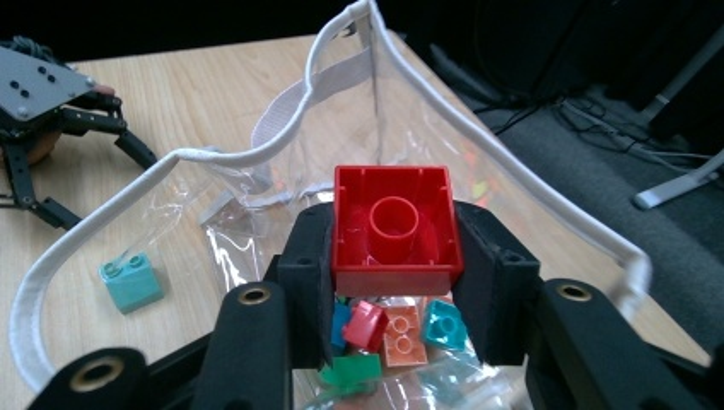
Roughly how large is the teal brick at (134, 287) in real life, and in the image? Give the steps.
Physical span ≈ 4.1 cm
Edge pixels: (119, 257), (143, 305)
Apparent span = √((143 - 119)² + (305 - 257)²) = 54 px
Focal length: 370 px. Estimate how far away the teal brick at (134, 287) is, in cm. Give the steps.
Distance = focal length × physical span / apparent span = 370 × 4.1 / 54 = 28.1 cm
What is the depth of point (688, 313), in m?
1.129
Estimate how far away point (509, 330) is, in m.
0.075
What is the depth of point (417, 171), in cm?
11.1
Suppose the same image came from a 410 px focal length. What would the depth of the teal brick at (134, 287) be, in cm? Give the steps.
Distance = focal length × physical span / apparent span = 410 × 4.1 / 54 = 31.1 cm
